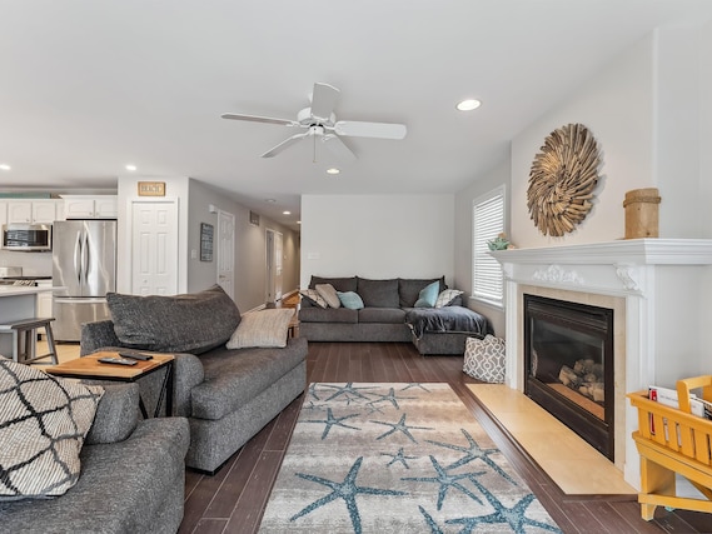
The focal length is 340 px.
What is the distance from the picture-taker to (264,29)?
177 centimetres

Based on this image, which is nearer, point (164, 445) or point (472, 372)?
point (164, 445)

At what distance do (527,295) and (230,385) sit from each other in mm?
2462

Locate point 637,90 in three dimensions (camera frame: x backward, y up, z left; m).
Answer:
(-1.86, 0.96, -1.53)

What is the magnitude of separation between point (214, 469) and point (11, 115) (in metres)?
3.32

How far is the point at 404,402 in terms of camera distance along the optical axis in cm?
286

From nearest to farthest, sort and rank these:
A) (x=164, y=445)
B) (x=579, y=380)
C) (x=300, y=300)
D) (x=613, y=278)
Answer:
1. (x=164, y=445)
2. (x=613, y=278)
3. (x=579, y=380)
4. (x=300, y=300)

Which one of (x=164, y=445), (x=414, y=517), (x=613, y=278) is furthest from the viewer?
(x=613, y=278)

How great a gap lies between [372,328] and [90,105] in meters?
3.99

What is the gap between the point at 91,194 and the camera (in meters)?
5.48

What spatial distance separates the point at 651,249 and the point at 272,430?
7.96ft

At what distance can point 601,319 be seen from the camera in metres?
2.09

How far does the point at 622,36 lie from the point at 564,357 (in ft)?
6.79

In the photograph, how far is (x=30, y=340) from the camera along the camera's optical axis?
352cm

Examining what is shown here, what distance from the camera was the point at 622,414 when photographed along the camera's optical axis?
1913 mm

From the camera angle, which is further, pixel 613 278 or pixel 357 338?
pixel 357 338

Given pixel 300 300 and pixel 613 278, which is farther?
pixel 300 300

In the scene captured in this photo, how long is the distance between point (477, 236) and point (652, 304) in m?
3.36

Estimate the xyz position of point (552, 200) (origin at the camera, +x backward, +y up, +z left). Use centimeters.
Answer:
(-251, 49, -144)

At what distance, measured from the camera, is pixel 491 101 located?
8.33 feet

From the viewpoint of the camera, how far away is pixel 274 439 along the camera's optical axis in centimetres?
223

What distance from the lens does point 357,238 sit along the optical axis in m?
6.21

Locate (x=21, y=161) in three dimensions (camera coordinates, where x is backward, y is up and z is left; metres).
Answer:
(-4.09, 1.27, 4.06)
